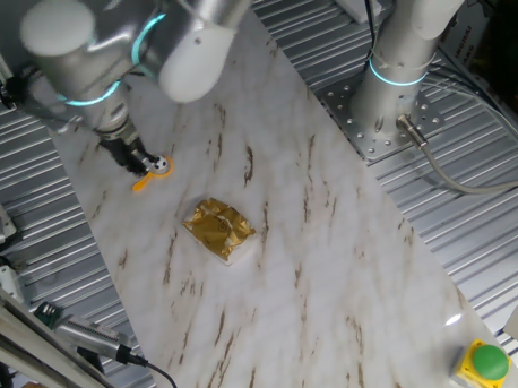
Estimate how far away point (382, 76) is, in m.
1.086
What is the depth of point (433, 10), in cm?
90.3
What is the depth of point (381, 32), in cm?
102.5
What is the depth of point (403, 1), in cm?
92.5
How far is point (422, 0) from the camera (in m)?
0.882
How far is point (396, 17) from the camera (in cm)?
96.9
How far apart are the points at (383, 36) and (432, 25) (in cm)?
10.4
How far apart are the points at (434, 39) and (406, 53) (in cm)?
5.7
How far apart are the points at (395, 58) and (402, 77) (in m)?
0.053
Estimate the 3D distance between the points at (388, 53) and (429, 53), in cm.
7.9
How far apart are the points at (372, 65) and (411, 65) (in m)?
0.091
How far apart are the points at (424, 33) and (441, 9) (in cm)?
5.8
